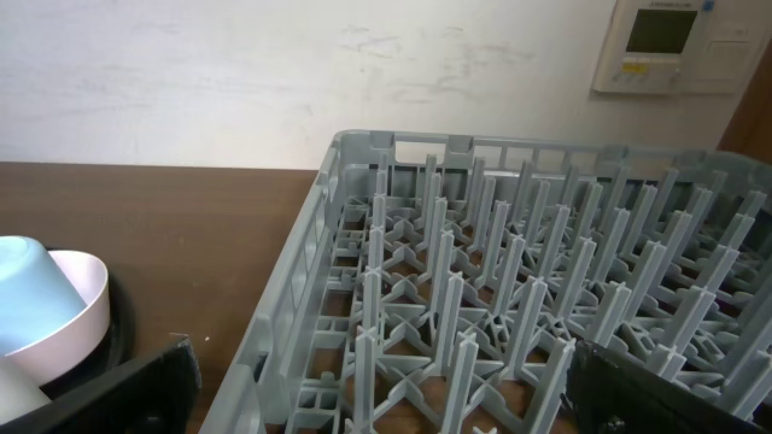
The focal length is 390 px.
Would a 6 centimeters advance of the TCP along its approach vector fall short of the white bowl at [52, 355]?
yes

i need the depth for the light blue cup
about 26.1 centimeters

Tell me whether the jaws would still fall short of the grey rack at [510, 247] once pushed 39 centimeters along their axis.
no

